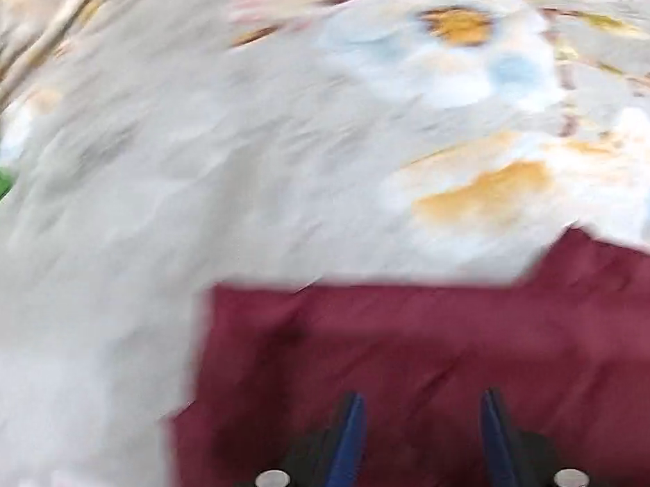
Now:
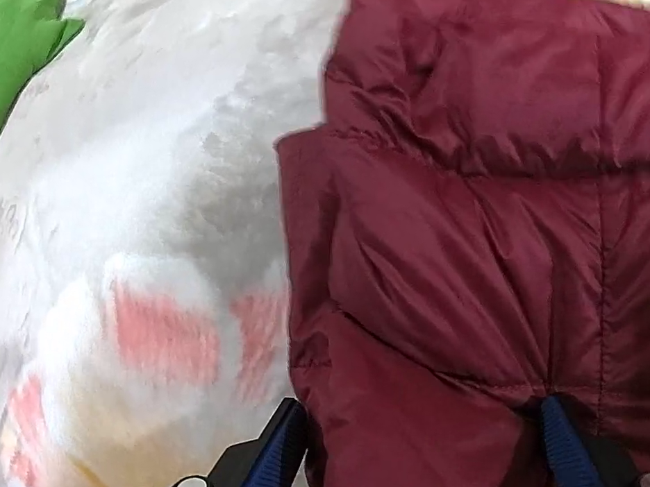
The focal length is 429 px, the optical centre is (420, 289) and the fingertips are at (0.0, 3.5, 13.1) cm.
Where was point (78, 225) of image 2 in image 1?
[22, 426]
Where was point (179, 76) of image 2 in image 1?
[90, 300]
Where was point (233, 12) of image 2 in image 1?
[135, 229]
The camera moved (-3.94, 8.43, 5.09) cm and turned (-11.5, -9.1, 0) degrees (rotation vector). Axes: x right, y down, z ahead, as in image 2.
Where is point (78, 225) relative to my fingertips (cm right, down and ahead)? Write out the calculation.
Same point in image 1: (22, 426)
Lens distortion: too large to triangulate
Depth: about 17.5 cm
Right of the camera: about -18.5 cm
Down from the camera: about -3.5 cm
Offset = (right, down, depth) - fingertips = (-18.5, -3.5, 17.5) - (0.0, 3.5, 13.1) = (-18.5, -7.0, 4.4) cm
Would closing now pinch that exact spot? no
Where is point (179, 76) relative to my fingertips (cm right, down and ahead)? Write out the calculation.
Same point in image 1: (90, 300)
Lens distortion: too large to triangulate
Depth: about 19.8 cm
Right of the camera: about -14.0 cm
Down from the camera: about -12.4 cm
Offset = (right, down, depth) - fingertips = (-14.0, -12.4, 19.8) - (0.0, 3.5, 13.1) = (-14.0, -15.9, 6.7) cm
Would closing now pinch that exact spot? no
